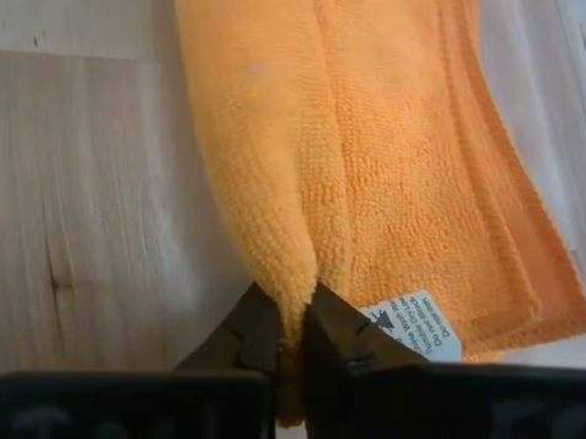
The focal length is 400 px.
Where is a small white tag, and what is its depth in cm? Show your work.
Location: (409, 317)
Edges: (392, 300), (460, 357)
Apparent size = sqrt((460 - 392)^2 + (357 - 300)^2) = 89 px
Physical size ≈ 2.6 cm
Depth = focal length * physical size / apparent size = 400 * 2.6 / 89 = 11.7 cm
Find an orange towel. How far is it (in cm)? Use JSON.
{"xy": [376, 194], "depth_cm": 12.6}
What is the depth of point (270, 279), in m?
0.091
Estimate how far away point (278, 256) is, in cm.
9.4
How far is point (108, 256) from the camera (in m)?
0.090
